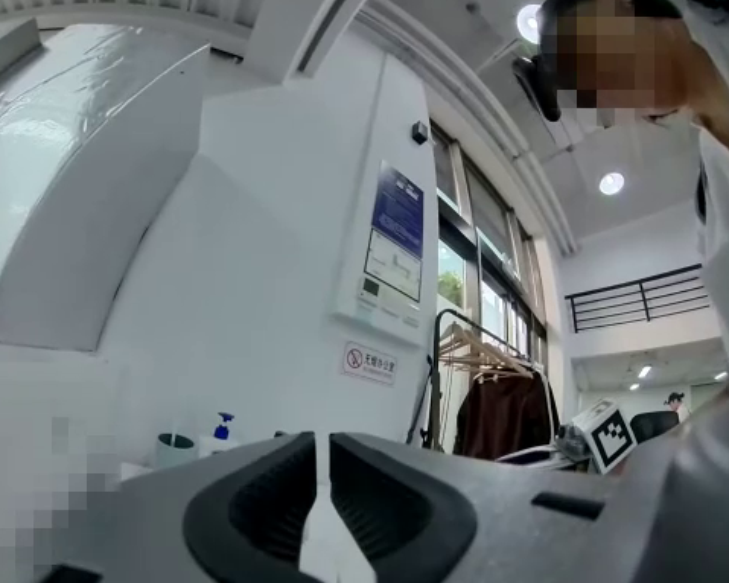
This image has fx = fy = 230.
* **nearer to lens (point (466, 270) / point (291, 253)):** Point (291, 253)
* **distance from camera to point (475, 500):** 4.5cm
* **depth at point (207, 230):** 56.2cm
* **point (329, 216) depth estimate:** 85.5cm
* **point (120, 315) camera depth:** 36.5cm
